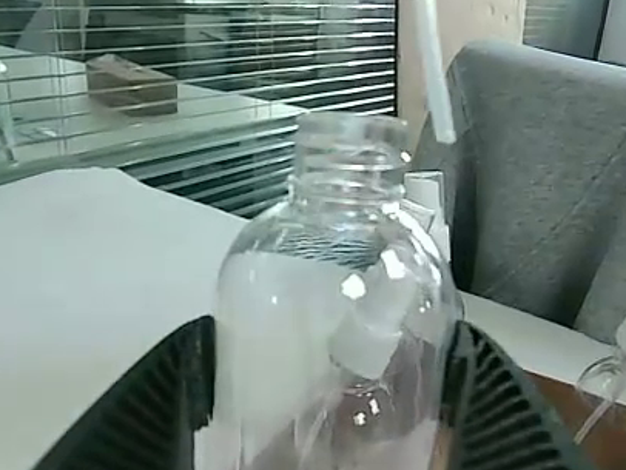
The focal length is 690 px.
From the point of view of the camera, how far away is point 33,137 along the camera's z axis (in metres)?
0.92

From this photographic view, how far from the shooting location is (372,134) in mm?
119

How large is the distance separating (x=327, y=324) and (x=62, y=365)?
1.217 feet

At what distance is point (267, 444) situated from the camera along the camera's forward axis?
4.86 inches

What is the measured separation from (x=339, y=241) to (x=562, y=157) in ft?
1.32

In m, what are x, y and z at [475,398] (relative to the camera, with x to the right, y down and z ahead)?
(0.026, 0.026, 0.109)

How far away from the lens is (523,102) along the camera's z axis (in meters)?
0.50

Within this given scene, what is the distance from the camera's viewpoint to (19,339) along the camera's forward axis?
18.68 inches

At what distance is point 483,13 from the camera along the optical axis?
1.30m

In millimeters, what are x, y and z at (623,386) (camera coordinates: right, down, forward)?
(118, 57, 261)

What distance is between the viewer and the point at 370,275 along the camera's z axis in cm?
11.5

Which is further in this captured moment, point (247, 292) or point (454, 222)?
point (454, 222)

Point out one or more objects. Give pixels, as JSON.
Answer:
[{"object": "clear uncapped bottle", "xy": [336, 415]}]

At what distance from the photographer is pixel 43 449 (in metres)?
0.36

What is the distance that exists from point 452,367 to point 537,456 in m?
0.03

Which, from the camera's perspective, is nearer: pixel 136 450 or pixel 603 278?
pixel 136 450

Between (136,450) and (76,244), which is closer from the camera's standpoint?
(136,450)

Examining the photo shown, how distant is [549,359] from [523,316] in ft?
0.22
